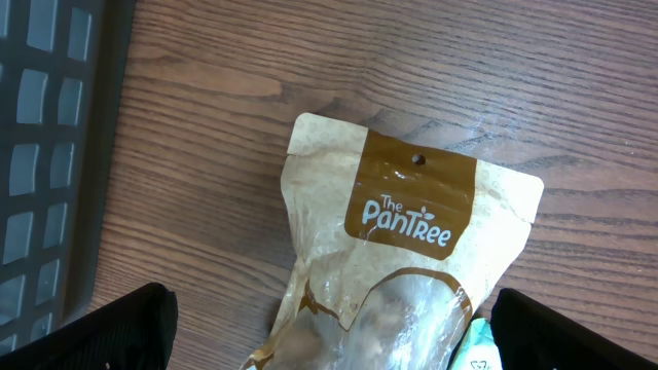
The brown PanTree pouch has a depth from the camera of 7.2 inches.
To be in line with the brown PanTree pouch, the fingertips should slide 1.8 inches to the right.
